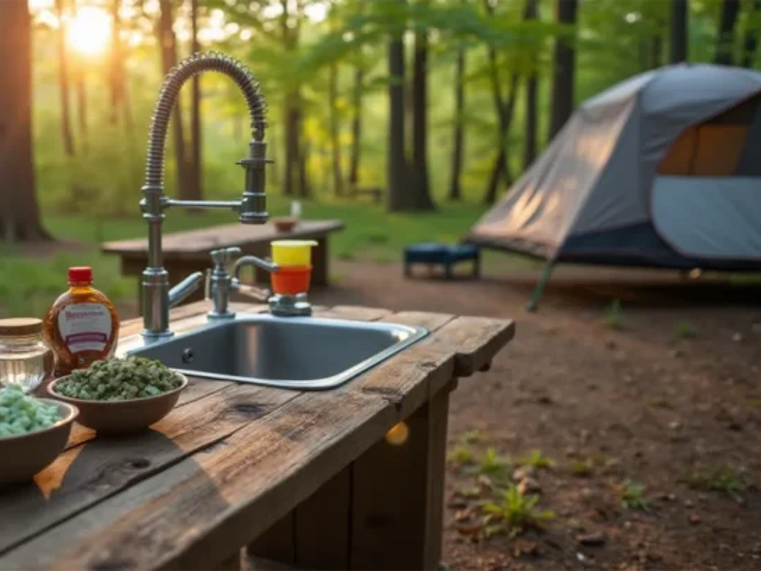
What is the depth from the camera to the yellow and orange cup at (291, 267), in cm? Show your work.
Edge pixels: (294, 240), (294, 295)
True size parallel to the image plane ~ 16.7 cm
Size in the image = 295 - 240 = 55 px
Focal length ~ 800 px
Depth = focal length * true size / size in the image = 800 * 16.7 / 55 = 242.9 cm
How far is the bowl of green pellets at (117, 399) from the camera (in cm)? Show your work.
Edge pixels: (69, 403), (184, 375)
True size parallel to the image plane ~ 20.3 cm
Size in the image = sqrt((184 - 69)**2 + (403 - 375)**2) = 118 px
Depth = focal length * true size / size in the image = 800 * 20.3 / 118 = 137.6 cm
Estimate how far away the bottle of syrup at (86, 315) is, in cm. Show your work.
Edge pixels: (81, 266), (81, 368)
True size parallel to the image plane ~ 22.3 cm
Size in the image = 368 - 266 = 102 px
Depth = focal length * true size / size in the image = 800 * 22.3 / 102 = 174.9 cm
